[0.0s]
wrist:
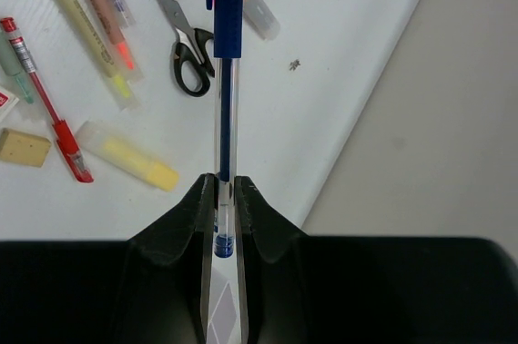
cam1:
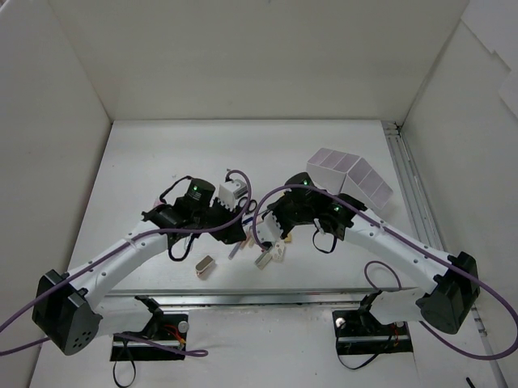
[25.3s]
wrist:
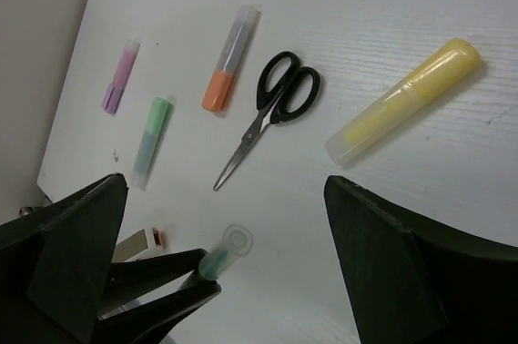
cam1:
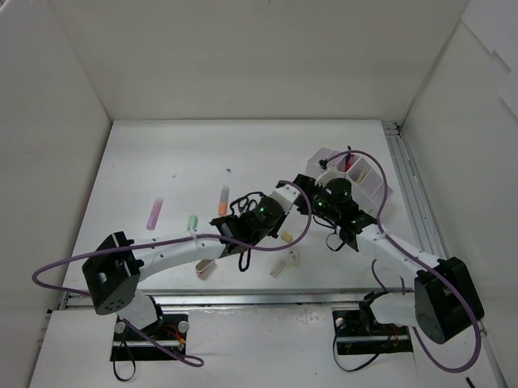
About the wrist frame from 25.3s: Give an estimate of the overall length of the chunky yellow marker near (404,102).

11.7 cm

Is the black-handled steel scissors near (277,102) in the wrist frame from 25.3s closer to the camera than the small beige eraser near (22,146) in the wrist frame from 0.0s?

no

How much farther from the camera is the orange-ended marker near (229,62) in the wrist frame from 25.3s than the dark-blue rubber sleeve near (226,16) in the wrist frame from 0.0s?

25.8 cm

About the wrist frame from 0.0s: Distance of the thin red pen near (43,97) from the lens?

26.4 cm

